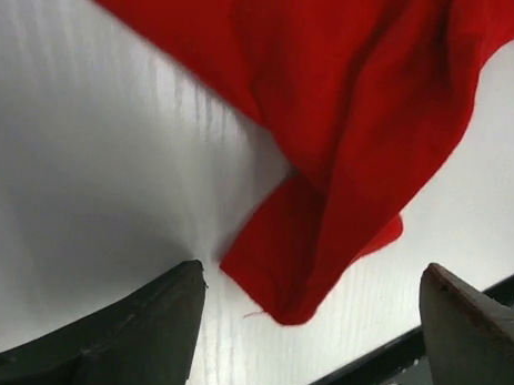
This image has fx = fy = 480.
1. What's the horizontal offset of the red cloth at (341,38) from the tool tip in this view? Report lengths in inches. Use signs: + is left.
-0.4
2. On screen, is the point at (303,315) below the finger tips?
yes
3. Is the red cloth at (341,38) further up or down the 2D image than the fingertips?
up
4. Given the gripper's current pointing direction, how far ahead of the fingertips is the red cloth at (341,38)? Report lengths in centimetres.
4.5
